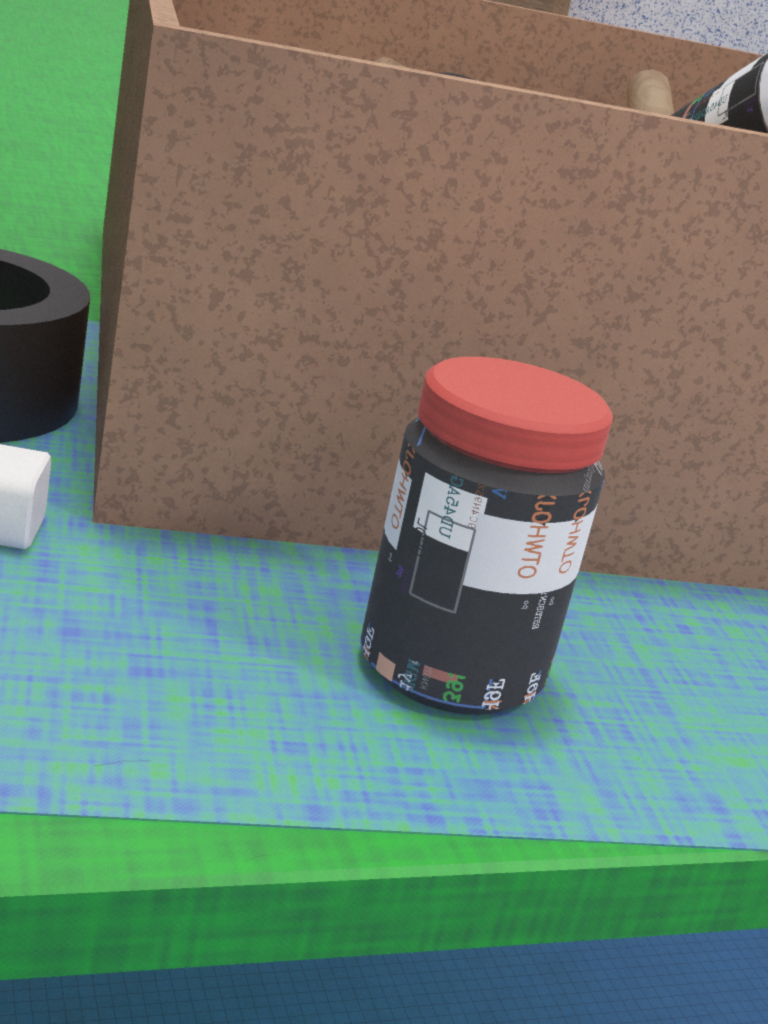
Measured along its longest side, the jar at (485, 534) is about 11 cm.
Looking through the camera, the jar at (485, 534) is about 40 cm away.
The estimated width of the jar at (485, 534) is 6 cm.
